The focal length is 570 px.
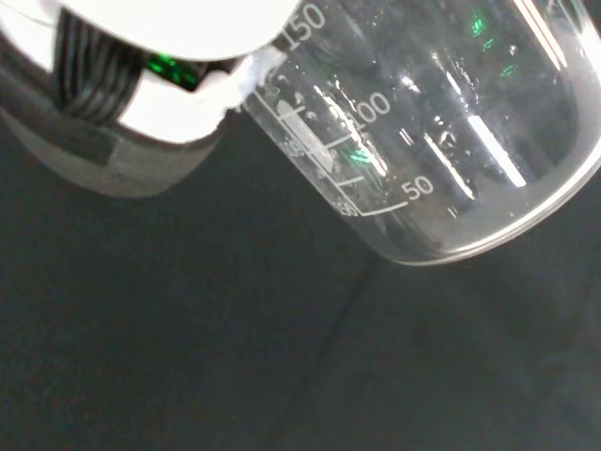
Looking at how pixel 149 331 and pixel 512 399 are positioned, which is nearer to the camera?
pixel 149 331

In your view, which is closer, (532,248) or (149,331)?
(149,331)

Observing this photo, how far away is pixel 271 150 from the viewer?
27.8 cm

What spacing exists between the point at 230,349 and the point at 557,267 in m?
0.27

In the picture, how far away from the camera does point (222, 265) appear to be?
27.0cm

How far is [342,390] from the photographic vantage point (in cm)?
31.9

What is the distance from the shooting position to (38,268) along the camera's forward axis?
0.737 ft

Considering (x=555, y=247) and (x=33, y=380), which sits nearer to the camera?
(x=33, y=380)

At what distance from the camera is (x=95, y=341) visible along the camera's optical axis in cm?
24.0

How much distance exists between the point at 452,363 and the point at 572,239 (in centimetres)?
14.7

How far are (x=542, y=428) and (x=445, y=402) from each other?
0.386 feet

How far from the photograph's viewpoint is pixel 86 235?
0.767ft

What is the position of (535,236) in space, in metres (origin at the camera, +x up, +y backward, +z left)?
(-0.007, -0.408, -0.164)

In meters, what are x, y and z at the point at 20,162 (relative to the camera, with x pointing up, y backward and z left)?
(0.024, -0.217, 0.106)

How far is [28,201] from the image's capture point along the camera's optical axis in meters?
0.22

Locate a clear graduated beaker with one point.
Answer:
(441, 142)

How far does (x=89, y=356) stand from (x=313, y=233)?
0.12 metres

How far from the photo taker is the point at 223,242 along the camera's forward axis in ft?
0.88
